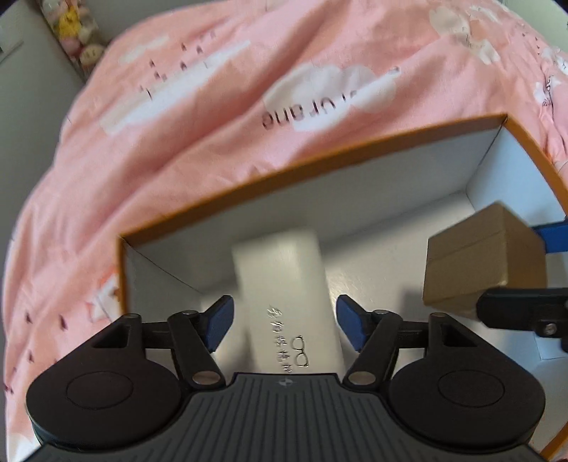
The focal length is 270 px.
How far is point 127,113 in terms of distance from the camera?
20.9 centimetres

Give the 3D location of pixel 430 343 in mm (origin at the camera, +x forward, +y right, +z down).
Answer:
(67, 46, 36)

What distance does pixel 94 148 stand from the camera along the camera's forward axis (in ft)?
0.657

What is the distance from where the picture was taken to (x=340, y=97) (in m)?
0.220

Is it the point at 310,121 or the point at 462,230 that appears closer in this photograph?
the point at 462,230

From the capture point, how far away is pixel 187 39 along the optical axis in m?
0.361

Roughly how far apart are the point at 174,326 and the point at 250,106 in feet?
0.678

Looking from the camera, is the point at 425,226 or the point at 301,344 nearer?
the point at 301,344

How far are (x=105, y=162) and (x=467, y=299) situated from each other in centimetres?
28.4

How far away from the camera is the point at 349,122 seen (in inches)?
8.13

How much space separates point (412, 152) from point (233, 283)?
15.2 cm

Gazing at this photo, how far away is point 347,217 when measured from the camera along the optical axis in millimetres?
176

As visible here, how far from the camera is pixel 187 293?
0.176 meters

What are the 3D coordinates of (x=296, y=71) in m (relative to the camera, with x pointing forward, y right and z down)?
(0.223, 0.013, -0.154)

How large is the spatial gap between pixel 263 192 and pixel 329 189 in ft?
0.127

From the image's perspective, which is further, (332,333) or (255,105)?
(255,105)

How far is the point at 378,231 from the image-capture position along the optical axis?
198mm

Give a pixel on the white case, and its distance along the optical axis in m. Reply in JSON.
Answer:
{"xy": [284, 284], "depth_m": 0.159}
